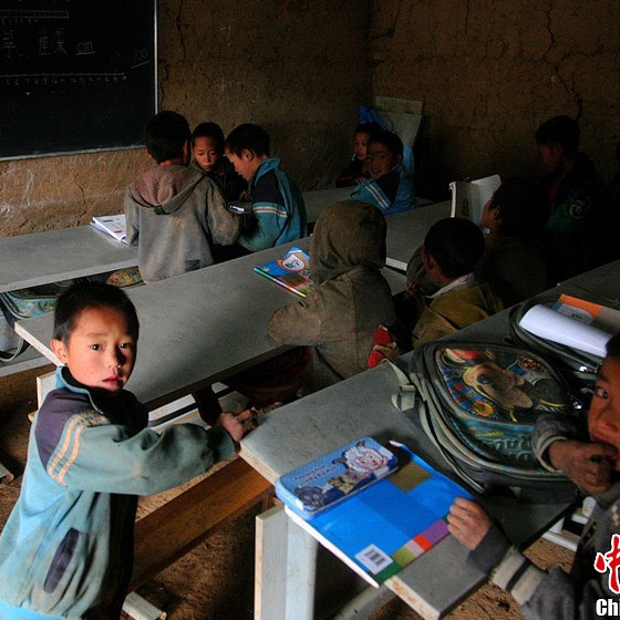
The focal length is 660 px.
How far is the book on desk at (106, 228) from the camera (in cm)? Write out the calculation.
Opposite edges: (90, 224), (125, 224)
Actual size ≈ 17.8 cm
Size in pixels = 125 - 90 = 35 px
Depth = focal length · actual size / size in pixels = 660 · 17.8 / 35 = 335.7 cm
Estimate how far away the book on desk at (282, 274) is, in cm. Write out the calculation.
Opposite edges: (254, 267), (304, 295)
Actual size ≈ 21.8 cm
Size in pixels = √((304 - 254)² + (295 - 267)²) = 57 px
Depth = focal length · actual size / size in pixels = 660 · 21.8 / 57 = 252.4 cm
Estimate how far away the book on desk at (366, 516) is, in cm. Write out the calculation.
Opposite edges: (318, 458), (430, 550)
Actual size ≈ 25.6 cm
Size in pixels = √((430 - 318)² + (550 - 458)²) = 145 px
Depth = focal length · actual size / size in pixels = 660 · 25.6 / 145 = 116.5 cm
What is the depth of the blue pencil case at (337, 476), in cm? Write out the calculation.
Opposite edges: (282, 502), (391, 448)
Actual size ≈ 22.4 cm
Size in pixels = √((391 - 282)² + (502 - 448)²) = 122 px
Depth = focal length · actual size / size in pixels = 660 · 22.4 / 122 = 121.2 cm
